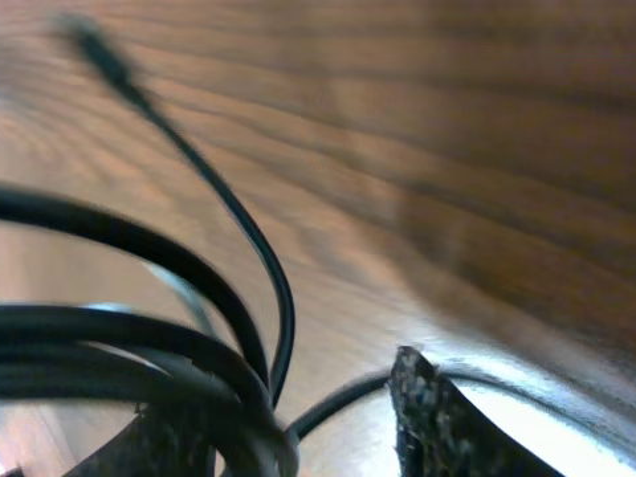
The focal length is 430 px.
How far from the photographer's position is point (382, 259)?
133 mm

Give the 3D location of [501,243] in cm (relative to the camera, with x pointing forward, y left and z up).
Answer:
(11.0, -4.6, -0.1)

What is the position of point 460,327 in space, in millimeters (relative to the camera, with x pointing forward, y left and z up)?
(119, -39, -24)

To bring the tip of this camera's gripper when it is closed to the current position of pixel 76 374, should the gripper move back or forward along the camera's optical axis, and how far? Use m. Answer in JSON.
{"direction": "back", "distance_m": 0.027}

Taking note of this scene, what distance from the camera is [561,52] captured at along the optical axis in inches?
3.85

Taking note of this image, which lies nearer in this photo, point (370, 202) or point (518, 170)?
point (518, 170)

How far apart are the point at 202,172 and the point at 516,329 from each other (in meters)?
0.14

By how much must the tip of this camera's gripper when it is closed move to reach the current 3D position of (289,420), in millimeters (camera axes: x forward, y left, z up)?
(73, 6, -37)

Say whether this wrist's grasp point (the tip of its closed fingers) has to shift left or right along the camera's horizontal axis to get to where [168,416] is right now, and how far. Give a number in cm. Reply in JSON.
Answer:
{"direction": "left", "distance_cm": 1.9}

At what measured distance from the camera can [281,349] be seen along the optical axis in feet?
0.55

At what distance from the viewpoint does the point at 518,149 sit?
0.10 metres

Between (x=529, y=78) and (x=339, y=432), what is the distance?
0.12m

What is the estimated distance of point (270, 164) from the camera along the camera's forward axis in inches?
6.31

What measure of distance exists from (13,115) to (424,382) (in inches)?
16.58

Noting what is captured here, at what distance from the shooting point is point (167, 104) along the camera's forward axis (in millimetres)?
202

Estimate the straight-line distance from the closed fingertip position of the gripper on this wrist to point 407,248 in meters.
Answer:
0.06

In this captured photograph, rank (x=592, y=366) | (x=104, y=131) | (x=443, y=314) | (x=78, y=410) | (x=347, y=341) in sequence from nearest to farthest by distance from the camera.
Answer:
(x=592, y=366), (x=443, y=314), (x=347, y=341), (x=104, y=131), (x=78, y=410)

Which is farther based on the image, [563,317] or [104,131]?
[104,131]

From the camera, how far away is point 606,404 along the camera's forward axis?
9.9 centimetres

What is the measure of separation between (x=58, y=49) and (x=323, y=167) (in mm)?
250

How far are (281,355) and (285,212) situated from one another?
2.19 inches

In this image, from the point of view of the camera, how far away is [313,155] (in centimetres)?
14.7

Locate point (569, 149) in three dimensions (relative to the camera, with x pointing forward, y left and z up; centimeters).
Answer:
(9.9, -5.6, 2.0)

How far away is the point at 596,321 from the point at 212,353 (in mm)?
84

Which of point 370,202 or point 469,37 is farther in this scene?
point 370,202

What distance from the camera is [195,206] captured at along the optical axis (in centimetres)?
19.4

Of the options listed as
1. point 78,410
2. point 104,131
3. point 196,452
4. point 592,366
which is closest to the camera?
point 196,452
